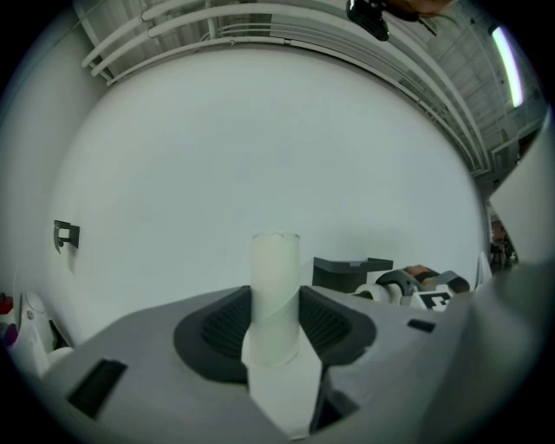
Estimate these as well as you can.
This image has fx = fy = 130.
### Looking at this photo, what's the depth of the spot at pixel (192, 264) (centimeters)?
Roughly 27.5 cm from the viewpoint.

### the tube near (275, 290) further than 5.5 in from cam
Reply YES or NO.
NO

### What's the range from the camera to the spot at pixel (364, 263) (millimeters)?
Around 218 mm.

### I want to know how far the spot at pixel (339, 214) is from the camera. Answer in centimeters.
About 33.1 cm.

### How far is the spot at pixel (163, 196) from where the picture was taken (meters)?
Its depth is about 0.295 m.

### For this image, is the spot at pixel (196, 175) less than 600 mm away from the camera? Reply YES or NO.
YES

